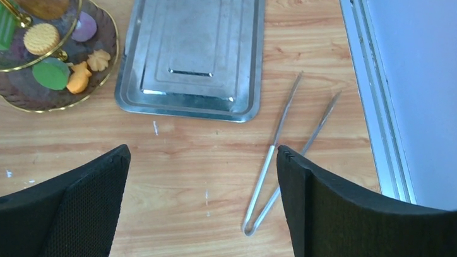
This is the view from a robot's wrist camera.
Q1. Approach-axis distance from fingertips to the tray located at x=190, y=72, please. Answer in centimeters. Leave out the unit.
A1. 31.0

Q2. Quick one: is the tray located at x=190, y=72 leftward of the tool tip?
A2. yes

